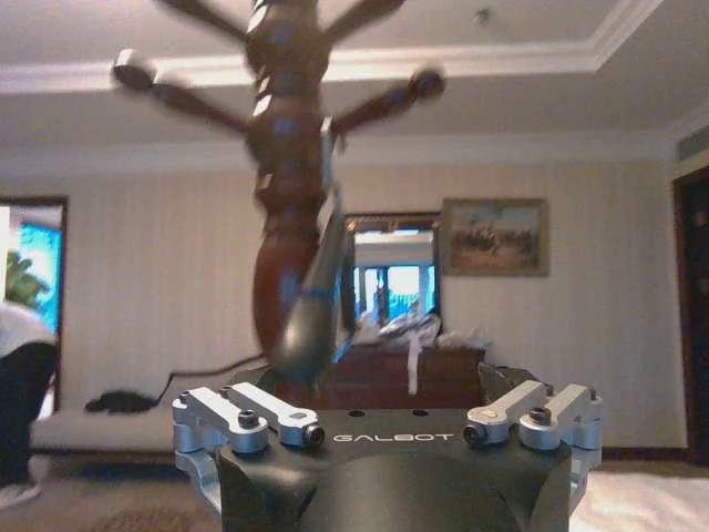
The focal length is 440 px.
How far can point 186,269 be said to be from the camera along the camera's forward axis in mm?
3582

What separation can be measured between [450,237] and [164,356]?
249.4 cm

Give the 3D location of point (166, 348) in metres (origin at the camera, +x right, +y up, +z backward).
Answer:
(-1.539, -0.624, -3.539)

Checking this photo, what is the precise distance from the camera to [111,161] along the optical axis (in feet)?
12.088

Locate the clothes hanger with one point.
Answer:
[310,321]

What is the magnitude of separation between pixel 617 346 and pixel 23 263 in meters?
4.923

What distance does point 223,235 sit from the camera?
3.586 meters

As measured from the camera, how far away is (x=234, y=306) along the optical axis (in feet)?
11.604

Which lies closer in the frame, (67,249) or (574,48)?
(574,48)

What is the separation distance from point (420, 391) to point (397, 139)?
196.5 centimetres

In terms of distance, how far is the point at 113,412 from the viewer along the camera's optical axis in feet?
10.545

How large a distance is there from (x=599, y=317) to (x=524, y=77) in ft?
6.266

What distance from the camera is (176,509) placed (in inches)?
99.40

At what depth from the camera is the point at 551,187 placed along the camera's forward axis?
344.4 cm

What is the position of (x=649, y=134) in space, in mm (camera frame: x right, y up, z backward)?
(2295, 1073, -3383)

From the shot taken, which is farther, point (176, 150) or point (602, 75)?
point (176, 150)

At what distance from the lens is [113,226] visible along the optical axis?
11.958 feet
